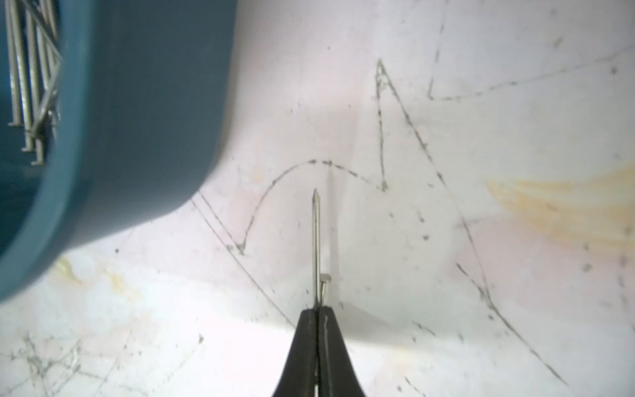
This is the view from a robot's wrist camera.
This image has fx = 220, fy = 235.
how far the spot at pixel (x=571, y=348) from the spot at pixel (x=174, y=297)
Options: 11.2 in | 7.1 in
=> 7.1 in
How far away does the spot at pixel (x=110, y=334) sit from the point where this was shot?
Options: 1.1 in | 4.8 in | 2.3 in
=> 4.8 in
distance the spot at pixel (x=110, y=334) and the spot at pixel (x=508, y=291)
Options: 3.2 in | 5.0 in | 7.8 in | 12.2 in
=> 7.8 in
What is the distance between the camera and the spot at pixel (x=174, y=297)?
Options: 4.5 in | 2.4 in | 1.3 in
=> 4.5 in
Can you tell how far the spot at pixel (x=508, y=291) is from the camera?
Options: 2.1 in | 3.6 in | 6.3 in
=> 3.6 in
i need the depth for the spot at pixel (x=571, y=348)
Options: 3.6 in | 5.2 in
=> 3.6 in
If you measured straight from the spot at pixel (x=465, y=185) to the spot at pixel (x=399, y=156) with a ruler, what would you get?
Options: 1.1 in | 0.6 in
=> 1.1 in
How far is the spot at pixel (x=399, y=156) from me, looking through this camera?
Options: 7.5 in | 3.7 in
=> 3.7 in
